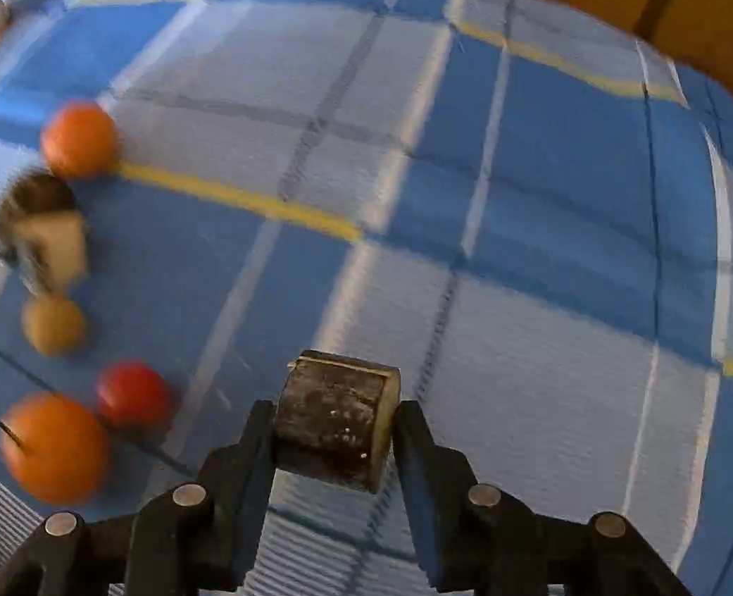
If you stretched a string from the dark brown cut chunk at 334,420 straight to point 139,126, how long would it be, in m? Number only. 0.189
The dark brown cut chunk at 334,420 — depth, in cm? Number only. 10.1
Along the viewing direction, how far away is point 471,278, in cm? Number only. 16.6
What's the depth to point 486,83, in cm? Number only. 20.6
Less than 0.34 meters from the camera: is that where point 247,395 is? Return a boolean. True
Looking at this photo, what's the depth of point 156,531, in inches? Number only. 2.5
